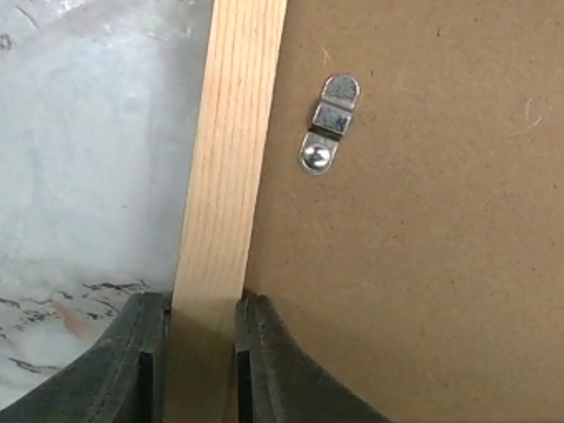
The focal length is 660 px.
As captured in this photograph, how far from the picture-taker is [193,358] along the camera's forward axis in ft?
0.336

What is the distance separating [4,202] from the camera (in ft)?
0.498

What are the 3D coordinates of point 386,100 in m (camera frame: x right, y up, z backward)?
(0.023, 0.025, -0.149)

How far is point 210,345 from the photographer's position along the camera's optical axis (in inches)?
4.26

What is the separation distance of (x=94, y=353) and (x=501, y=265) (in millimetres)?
98

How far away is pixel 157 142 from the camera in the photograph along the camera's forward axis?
0.154m

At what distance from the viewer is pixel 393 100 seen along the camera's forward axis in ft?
0.488

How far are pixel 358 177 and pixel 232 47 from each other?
0.134 ft

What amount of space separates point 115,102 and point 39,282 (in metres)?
0.047

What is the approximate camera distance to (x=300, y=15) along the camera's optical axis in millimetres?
144

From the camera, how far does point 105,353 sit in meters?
0.102

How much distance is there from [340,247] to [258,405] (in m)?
0.069

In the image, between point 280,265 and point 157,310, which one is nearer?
point 157,310

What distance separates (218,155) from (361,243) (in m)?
0.040

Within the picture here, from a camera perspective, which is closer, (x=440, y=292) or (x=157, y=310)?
(x=157, y=310)

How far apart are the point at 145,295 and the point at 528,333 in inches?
3.58

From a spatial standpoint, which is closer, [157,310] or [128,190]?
[157,310]

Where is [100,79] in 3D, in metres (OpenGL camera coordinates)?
(-0.042, 0.031, -0.151)

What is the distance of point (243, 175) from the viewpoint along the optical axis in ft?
0.454

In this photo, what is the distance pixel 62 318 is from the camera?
0.157 metres

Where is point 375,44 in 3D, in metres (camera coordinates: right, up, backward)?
(0.020, 0.037, -0.147)
